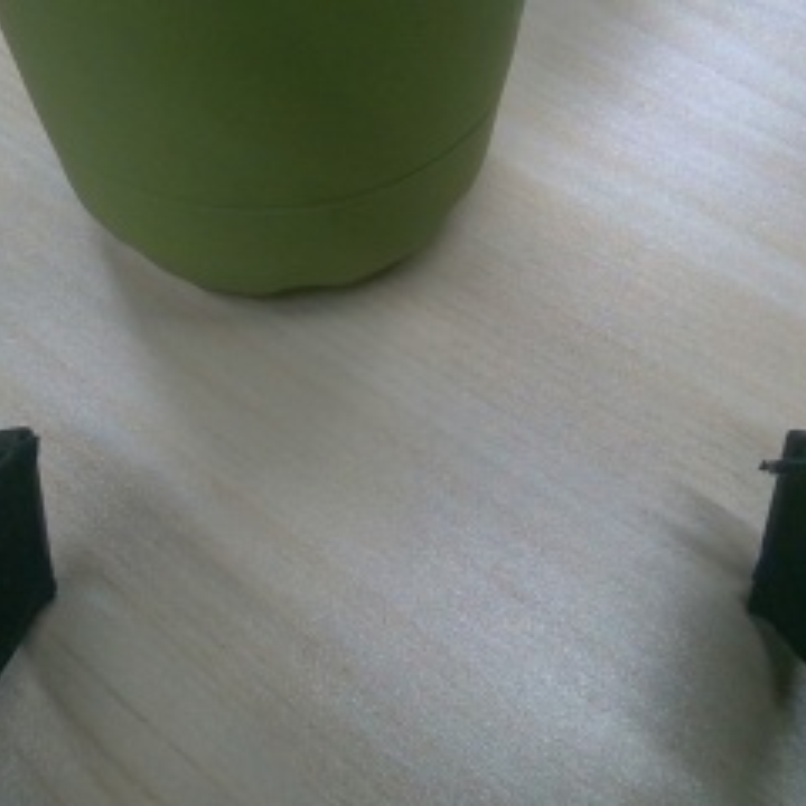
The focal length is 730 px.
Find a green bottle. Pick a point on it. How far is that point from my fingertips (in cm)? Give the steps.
Where the fingertips would meet: pixel (389, 445), depth ≈ 11.2 cm
Green bottle: pixel (270, 125), depth ≈ 8.0 cm
Ahead = object depth − fingertip depth = 8.0 − 11.2 = -3.2 cm
Right of the fingertips ≈ -1.6 cm
Down from the fingertips ≈ -3.7 cm
Distance = √(ahead² + right² + down²) = √((-3.2)² + (-1.6)² + (-3.7)²) = 5.1 cm
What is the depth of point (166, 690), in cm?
9.2
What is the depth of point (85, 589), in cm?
9.7
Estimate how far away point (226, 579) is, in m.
0.098
